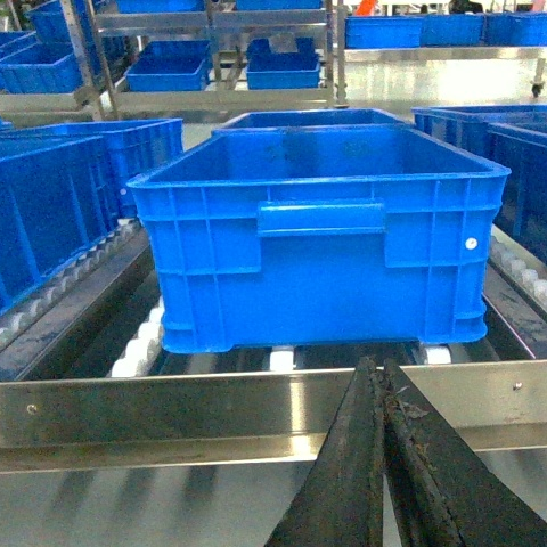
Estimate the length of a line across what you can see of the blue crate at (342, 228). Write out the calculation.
True size ≈ 29.2 cm
Edge pixels: (149, 236), (491, 222)
Size in pixels = √((491 - 149)² + (236 - 222)²) = 342 px
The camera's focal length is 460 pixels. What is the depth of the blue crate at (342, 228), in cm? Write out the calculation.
Distance from the camera = focal length · true size / size in pixels = 460 · 29.2 / 342 = 39.3 cm
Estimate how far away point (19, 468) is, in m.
0.393
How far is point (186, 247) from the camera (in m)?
0.389
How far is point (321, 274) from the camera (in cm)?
40.2
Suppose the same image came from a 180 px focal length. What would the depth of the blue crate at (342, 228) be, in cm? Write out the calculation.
Distance from the camera = focal length · true size / size in pixels = 180 · 29.2 / 342 = 15.4 cm
